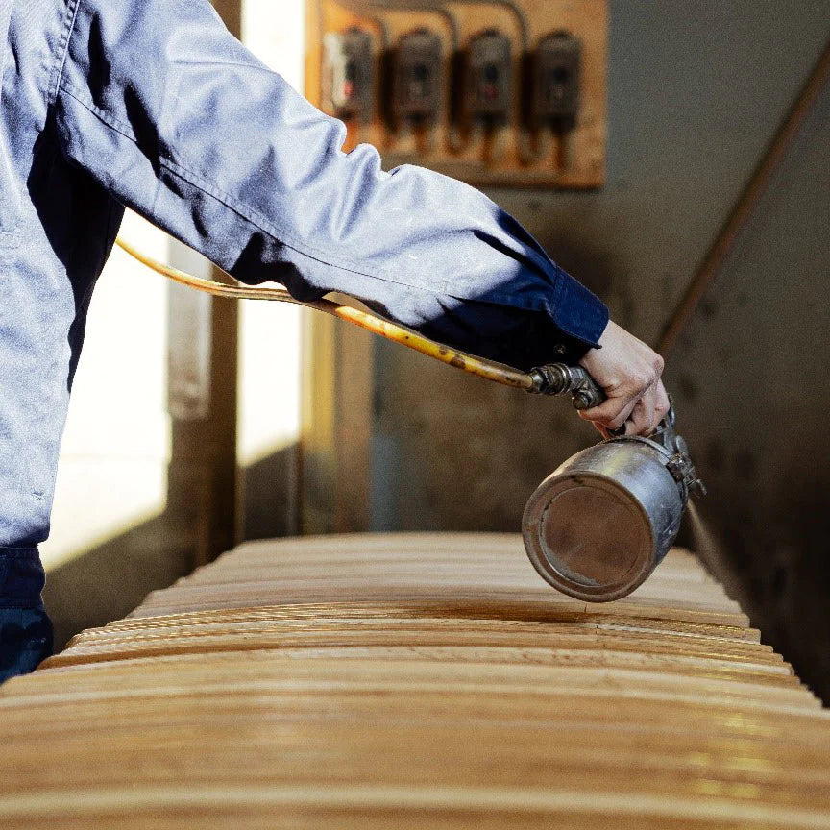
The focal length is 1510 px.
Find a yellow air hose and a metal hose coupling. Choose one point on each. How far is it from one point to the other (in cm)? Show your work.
Yellow air hose: at (352, 317), depth ≈ 140.0 cm
Metal hose coupling: at (567, 383), depth ≈ 136.5 cm
Gap across the image ≈ 20.5 cm
Depth gap = 140.0 - 136.5 = 3.5 cm
Total distance = sqrt(gap across the image^2 + depth gap^2) = sqrt(20.5^2 + 3.5^2) = 20.8 cm
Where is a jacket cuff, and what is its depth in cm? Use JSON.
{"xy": [576, 319], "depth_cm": 135.3}
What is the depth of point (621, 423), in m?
1.448
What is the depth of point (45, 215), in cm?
127.6
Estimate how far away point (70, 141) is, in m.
1.226
